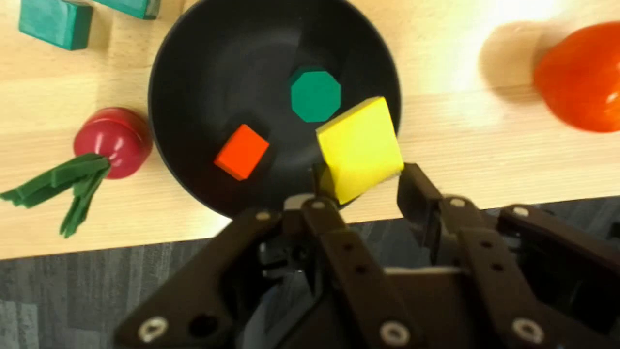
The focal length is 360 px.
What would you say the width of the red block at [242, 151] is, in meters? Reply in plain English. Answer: Edge to edge, the red block at [242, 151] spans 0.030 meters.
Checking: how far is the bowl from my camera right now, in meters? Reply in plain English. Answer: The distance from the camera to the bowl is 0.266 meters.
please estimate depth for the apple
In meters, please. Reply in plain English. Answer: From the lens, the apple is about 0.248 meters away.
